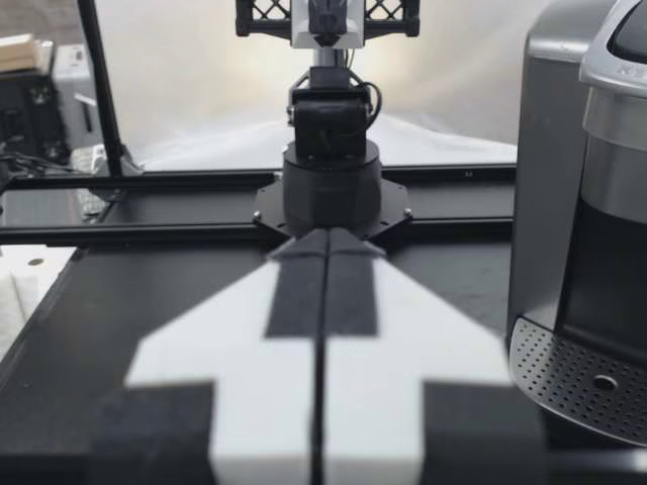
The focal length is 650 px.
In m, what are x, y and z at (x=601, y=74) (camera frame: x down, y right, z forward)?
(-0.106, 0.167, 0.382)

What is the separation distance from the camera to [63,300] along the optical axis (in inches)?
28.13

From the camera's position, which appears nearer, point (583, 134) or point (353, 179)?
point (583, 134)

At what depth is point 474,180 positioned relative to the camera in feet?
3.009

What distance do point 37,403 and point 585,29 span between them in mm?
541

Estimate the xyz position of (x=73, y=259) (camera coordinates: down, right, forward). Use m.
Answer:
(0.009, -0.305, 0.793)

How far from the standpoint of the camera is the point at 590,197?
42.9 cm

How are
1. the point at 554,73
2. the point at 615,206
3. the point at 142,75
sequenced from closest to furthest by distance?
the point at 615,206 < the point at 554,73 < the point at 142,75

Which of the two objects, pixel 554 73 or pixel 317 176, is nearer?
pixel 554 73

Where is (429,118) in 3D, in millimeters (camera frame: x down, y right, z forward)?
(-225, 183, 1085)

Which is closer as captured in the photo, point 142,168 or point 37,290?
point 37,290

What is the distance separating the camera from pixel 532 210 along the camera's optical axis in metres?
0.540

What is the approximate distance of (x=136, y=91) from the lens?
100.5 centimetres

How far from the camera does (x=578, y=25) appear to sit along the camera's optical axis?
0.468 m

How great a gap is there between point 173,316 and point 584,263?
1.338 ft

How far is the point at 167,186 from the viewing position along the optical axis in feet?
3.209

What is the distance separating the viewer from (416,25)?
0.633 metres

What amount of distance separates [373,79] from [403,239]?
40.5 centimetres

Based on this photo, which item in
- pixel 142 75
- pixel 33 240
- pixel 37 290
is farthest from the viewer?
pixel 142 75

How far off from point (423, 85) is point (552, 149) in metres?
0.591

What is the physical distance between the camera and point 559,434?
0.498 meters

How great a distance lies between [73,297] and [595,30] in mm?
578

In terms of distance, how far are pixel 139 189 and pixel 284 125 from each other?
253 mm
